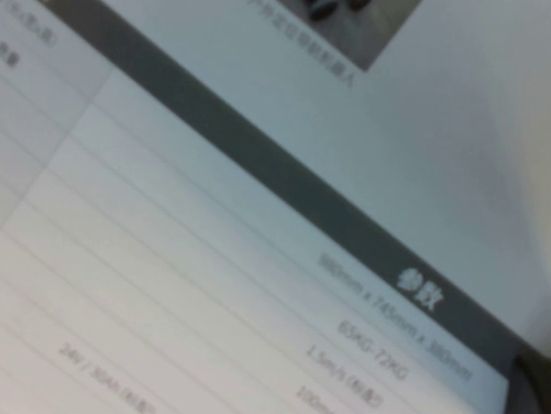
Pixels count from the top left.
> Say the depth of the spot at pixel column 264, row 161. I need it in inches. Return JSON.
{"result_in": 5.0}
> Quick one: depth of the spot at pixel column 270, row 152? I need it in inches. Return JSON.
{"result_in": 5.0}
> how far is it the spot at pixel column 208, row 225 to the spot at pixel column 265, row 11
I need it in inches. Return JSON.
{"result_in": 1.6}
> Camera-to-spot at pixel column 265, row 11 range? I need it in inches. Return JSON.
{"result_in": 5.0}
